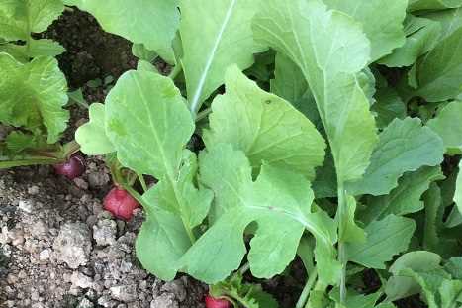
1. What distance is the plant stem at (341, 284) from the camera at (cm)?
44.6 cm.
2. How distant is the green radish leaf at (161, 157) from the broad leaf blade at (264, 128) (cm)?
4.8 cm.
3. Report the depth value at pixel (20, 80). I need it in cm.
47.4 cm.
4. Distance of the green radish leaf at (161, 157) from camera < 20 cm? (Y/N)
N.
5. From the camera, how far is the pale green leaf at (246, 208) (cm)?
43.0 cm.
